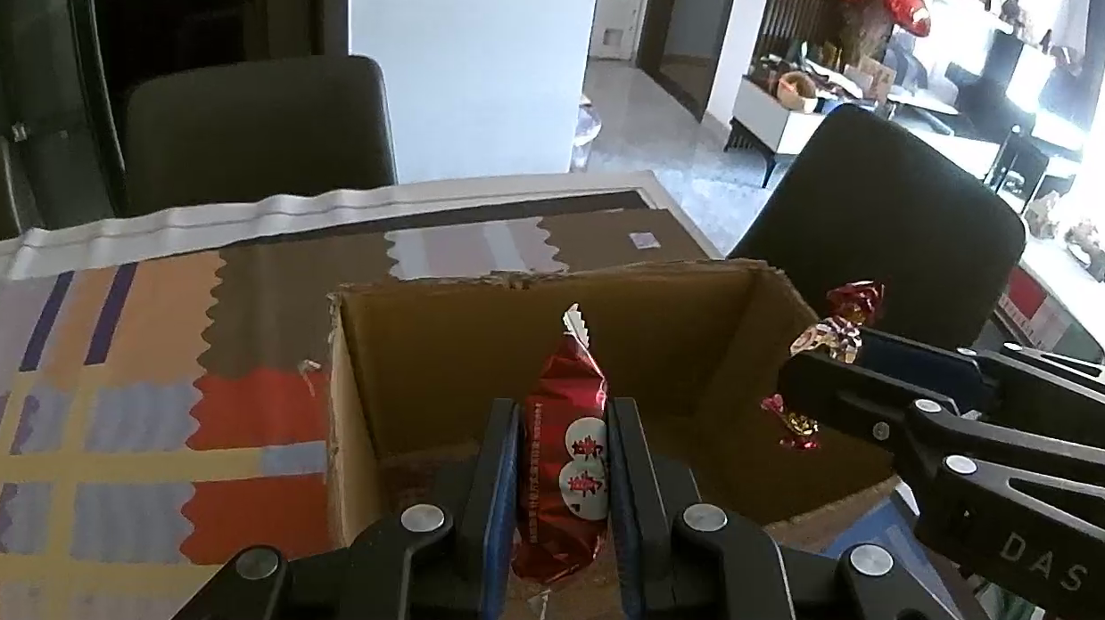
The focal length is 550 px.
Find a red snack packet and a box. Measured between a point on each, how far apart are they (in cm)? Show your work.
Red snack packet: pixel (565, 432), depth: about 11.1 cm
Box: pixel (694, 339), depth: about 31.6 cm
Gap across the image: about 7.8 cm
Depth gap = 31.6 - 11.1 = 20.5 cm
Distance = sqrt(gap across the image^2 + depth gap^2) = sqrt(7.8^2 + 20.5^2) = 21.9 cm
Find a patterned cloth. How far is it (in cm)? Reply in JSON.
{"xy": [129, 428], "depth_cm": 30.1}
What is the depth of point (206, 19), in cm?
236.6
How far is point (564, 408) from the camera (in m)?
0.114
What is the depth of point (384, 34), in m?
1.141
